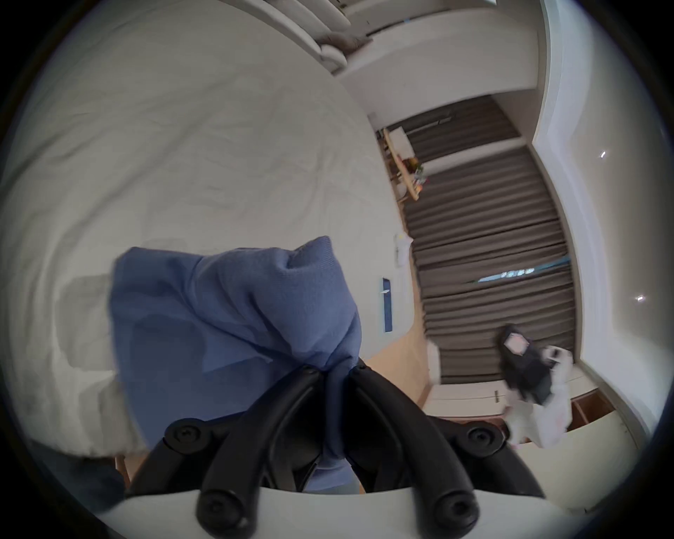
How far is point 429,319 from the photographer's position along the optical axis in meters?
2.689

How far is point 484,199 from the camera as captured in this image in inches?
87.64

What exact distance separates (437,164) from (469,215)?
0.952m

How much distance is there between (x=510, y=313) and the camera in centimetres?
202.0

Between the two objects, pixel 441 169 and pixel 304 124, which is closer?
pixel 304 124

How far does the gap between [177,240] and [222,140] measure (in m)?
0.151

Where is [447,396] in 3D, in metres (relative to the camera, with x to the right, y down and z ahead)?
(1.602, 1.823, 2.232)

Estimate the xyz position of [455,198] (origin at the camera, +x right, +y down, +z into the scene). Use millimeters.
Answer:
(1759, -1074, 2493)

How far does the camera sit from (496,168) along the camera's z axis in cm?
208.3

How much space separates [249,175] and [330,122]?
1.269ft

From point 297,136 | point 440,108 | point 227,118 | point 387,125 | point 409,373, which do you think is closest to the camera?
point 227,118

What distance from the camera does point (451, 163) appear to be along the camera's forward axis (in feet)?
8.203

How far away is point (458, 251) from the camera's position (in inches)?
97.29

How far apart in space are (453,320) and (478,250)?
3.425ft

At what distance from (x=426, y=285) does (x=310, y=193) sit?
2777 millimetres

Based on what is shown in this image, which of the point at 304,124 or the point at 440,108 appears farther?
the point at 440,108

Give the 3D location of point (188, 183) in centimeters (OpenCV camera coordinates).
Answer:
(-16.1, -9.5, 16.3)

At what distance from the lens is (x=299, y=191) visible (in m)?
0.314

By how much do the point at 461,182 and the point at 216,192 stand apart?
3.261 m

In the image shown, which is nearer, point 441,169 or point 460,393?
point 460,393

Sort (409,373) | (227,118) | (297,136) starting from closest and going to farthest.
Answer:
(227,118) < (297,136) < (409,373)

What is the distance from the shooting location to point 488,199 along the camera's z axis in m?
2.190

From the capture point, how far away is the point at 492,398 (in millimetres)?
1758
